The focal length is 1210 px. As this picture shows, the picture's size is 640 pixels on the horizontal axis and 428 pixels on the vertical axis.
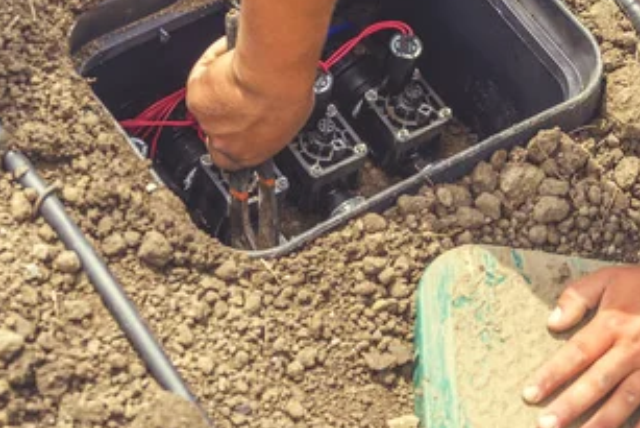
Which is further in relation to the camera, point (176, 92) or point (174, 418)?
point (176, 92)

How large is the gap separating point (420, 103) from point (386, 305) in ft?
1.55

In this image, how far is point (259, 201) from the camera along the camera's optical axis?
1.73 meters

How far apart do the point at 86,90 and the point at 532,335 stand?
0.68m

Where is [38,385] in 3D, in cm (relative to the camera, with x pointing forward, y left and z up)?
(144, 33, -20)

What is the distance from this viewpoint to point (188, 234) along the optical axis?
1.59m

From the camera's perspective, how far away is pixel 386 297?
1593 mm

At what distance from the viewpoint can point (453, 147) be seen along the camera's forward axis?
202 cm

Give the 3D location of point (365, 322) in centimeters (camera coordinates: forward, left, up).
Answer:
(157, -6, -14)

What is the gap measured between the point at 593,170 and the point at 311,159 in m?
0.42

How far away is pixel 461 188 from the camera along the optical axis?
166 centimetres

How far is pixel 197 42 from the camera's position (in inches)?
73.7

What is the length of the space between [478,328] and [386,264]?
0.16m

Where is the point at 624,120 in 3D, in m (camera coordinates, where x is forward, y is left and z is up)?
(1.76, -0.45, 0.14)

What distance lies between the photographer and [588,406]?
1448mm

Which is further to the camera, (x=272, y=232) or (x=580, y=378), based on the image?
(x=272, y=232)

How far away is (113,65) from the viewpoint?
71.2 inches

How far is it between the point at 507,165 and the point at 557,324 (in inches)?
10.8

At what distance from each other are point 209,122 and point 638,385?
0.63 metres

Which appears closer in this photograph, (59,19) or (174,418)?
(174,418)

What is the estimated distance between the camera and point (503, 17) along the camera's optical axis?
1822mm
